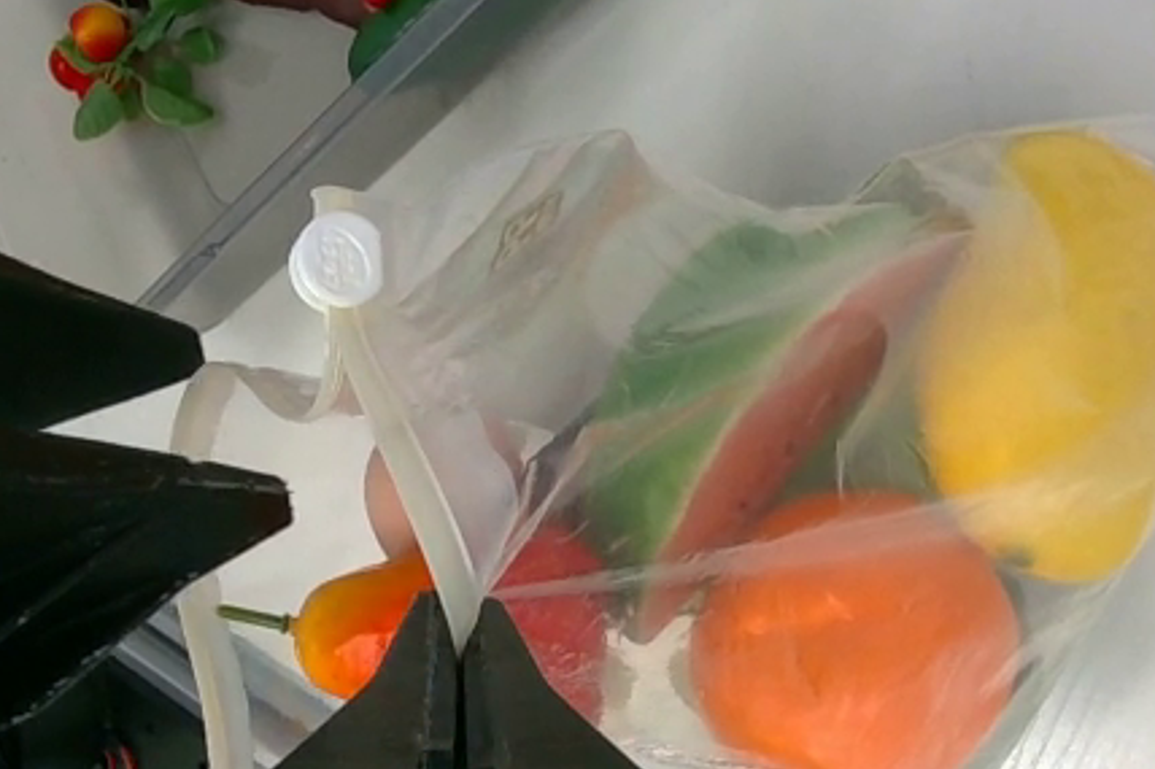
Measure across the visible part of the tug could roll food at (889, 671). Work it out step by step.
Actual size ≈ 8.3 cm
Edges: (695, 697), (1013, 655)
Size in pixels = sqrt((1013 - 695)^2 + (697 - 655)^2) = 321 px
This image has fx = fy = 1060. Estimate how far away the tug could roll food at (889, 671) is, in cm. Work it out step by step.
Depth = focal length * actual size / size in pixels = 1060 * 8.3 / 321 = 27.4 cm
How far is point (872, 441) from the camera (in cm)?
27.7
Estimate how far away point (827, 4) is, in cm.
35.5
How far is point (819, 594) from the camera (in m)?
0.26
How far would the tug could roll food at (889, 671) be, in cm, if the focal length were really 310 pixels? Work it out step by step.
Depth = focal length * actual size / size in pixels = 310 * 8.3 / 321 = 8.0 cm
